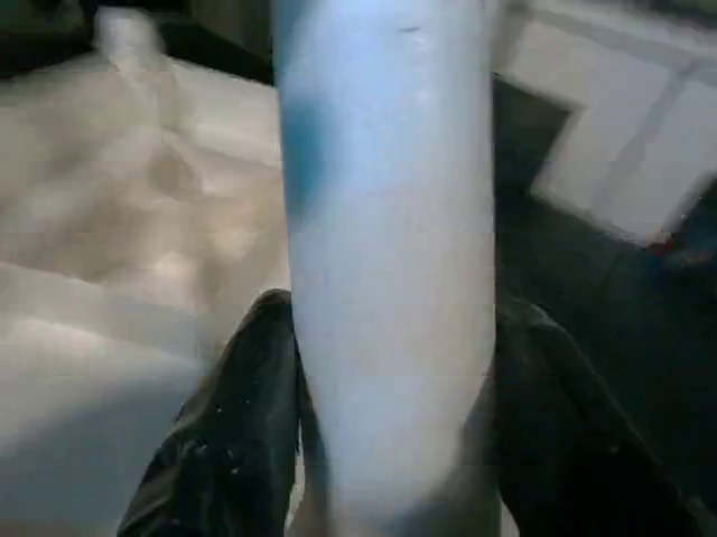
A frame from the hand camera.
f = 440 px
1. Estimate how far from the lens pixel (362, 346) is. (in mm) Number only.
73
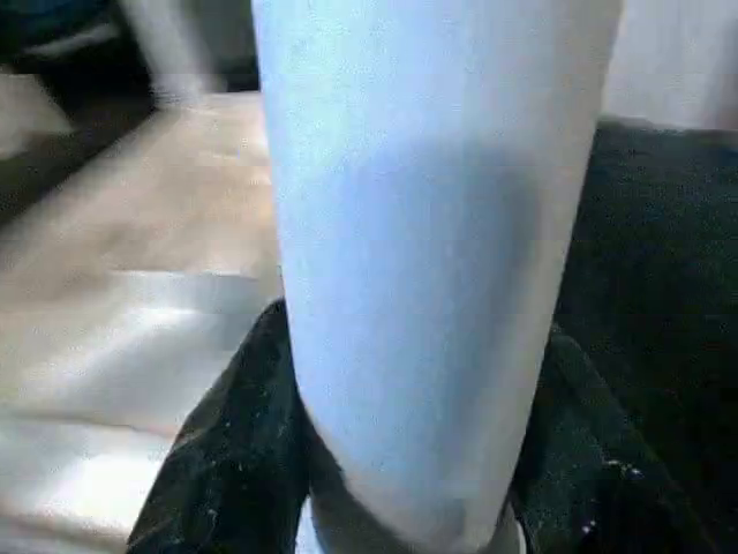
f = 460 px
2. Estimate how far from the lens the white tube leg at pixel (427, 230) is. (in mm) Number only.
50
